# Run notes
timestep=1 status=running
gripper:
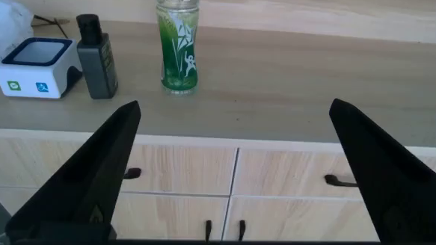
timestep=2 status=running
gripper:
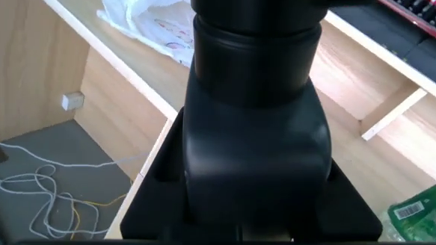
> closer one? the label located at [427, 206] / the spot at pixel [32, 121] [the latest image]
the label located at [427, 206]
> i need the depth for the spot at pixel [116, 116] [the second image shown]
approximately 1.220 metres
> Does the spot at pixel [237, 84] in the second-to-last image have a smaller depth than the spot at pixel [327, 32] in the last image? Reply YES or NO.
YES
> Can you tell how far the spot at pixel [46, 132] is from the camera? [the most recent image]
approximately 1.303 metres
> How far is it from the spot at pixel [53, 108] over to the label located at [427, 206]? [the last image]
approximately 1.452 metres
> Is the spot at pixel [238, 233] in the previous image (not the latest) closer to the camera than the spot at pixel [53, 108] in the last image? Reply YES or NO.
YES
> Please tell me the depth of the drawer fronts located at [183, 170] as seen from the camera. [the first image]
approximately 0.420 metres
